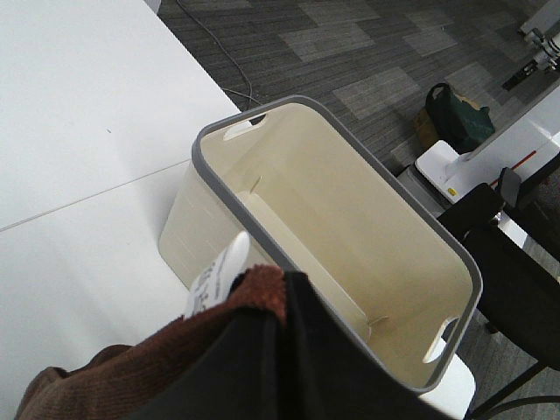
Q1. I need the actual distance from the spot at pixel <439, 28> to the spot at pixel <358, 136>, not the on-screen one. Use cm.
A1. About 251.1 cm

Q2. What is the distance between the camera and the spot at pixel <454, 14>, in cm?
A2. About 479.3 cm

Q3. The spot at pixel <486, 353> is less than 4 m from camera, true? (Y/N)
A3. Y

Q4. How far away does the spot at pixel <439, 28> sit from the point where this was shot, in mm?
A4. About 4282 mm

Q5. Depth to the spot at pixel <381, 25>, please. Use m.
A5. About 3.597 m

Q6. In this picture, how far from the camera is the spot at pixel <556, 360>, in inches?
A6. About 54.7 in

